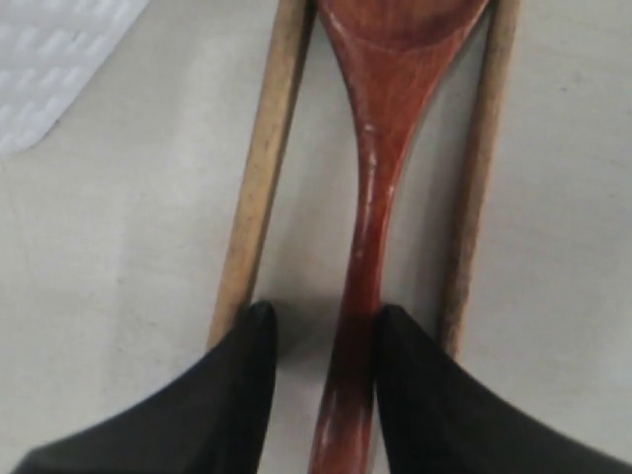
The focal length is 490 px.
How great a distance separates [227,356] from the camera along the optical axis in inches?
3.46

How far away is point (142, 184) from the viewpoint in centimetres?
11.8

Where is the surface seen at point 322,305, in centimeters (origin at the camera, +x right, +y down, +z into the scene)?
(0.2, 2.2, 12.2)

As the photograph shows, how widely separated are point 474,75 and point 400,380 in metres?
0.07

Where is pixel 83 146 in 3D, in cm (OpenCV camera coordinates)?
(-5.5, -1.7, 11.6)

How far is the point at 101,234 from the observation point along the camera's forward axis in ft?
0.40

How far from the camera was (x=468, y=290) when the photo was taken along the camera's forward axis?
0.386 feet

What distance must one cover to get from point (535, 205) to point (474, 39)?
0.04 metres

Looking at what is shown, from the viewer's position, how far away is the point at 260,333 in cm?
9.8

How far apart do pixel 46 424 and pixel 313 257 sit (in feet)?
0.30

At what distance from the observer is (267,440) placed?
0.13 m

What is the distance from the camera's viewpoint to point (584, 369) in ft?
0.40

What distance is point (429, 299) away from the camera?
12.0cm

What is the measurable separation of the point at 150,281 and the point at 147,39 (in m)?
0.06

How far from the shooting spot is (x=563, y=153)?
0.356 ft

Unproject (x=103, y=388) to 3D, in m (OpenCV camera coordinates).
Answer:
(-0.057, 0.046, 0.133)

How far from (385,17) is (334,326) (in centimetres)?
7.3
